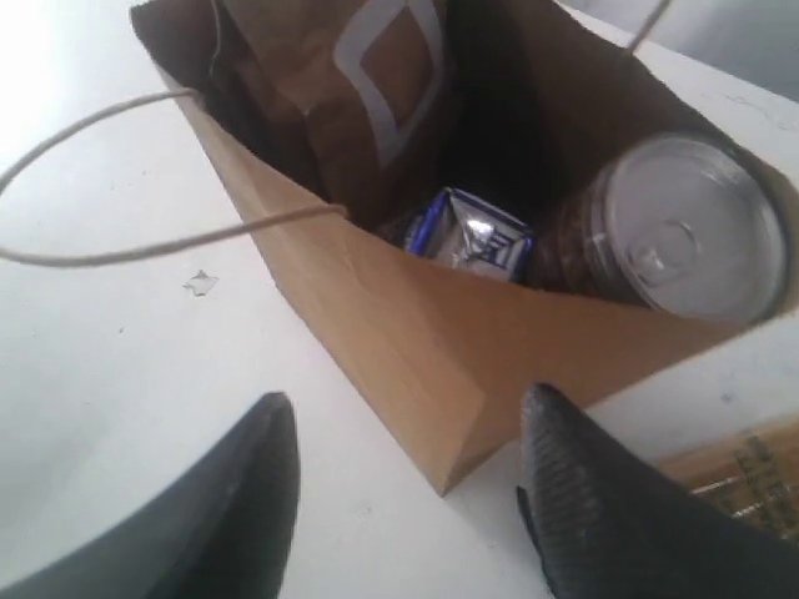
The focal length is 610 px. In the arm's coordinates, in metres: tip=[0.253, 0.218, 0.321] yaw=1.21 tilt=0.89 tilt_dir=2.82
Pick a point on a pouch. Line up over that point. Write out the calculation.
Pouch: at (375, 86)
Going straight down, the gripper lands at: (410, 580)
Error right in the picture ≈ -0.013 m
Error up in the picture ≈ 0.161 m
Picture right, in the arm's axes = (cos(yaw), sin(yaw)) = (cos(1.21), sin(1.21)) = (0.353, 0.936)
Picture up, in the arm's axes = (-sin(yaw), cos(yaw)) = (-0.936, 0.353)
Move = error right × picture right + error up × picture up = -0.013 × (0.353, 0.936) + 0.161 × (-0.936, 0.353) = (-0.155, 0.045) m
Target = tip + move = (0.253, 0.218) + (-0.155, 0.045) = (0.098, 0.263) m
Length of the move = √((-0.155)² + 0.045²) = 0.161 m
Lined up before the move (within 0.02 m)? 0.161 ≥ 0.02, so no
